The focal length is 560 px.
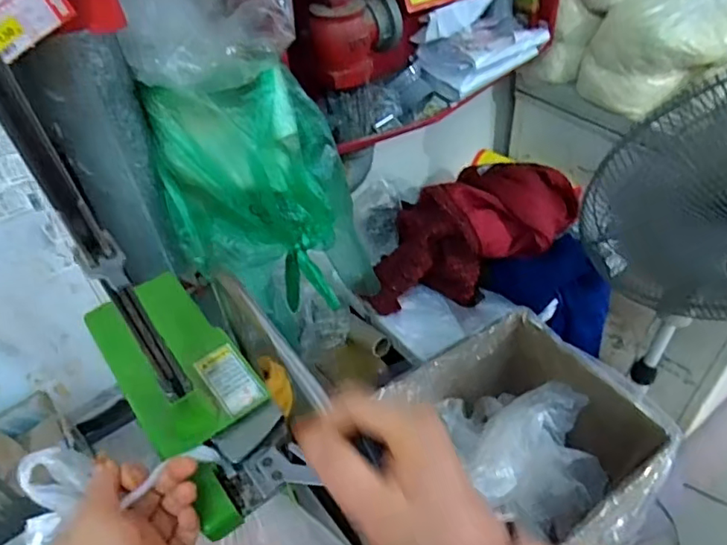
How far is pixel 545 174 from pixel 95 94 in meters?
0.841

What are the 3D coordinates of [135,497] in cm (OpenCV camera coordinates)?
(-15.2, 15.1, 37.7)

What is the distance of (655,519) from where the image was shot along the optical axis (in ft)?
4.299

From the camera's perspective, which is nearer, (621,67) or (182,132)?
(182,132)

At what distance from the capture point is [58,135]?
0.674 m

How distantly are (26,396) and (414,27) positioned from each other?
34.14 inches

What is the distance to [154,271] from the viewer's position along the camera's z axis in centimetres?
84.1

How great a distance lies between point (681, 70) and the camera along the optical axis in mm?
1027

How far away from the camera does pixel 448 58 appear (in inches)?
41.12

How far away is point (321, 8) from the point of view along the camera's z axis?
87.3 centimetres

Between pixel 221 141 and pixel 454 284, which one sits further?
pixel 454 284

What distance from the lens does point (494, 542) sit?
0.307 meters

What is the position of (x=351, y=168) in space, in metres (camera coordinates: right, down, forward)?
(-0.022, -0.188, 1.016)

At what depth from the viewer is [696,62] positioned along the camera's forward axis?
1.006m

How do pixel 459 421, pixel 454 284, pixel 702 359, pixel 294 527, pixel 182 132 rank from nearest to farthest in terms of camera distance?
pixel 294 527 → pixel 182 132 → pixel 459 421 → pixel 454 284 → pixel 702 359

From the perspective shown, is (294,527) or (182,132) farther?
(182,132)

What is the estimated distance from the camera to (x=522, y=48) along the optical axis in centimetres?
105.5

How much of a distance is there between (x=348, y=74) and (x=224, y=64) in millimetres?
250

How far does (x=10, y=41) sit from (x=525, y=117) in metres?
1.051

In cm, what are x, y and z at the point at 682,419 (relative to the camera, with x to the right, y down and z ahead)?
(75.2, 34.7, 132.6)

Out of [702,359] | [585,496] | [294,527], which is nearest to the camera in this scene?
[294,527]

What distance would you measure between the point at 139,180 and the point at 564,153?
909mm

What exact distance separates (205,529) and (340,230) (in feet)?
2.077
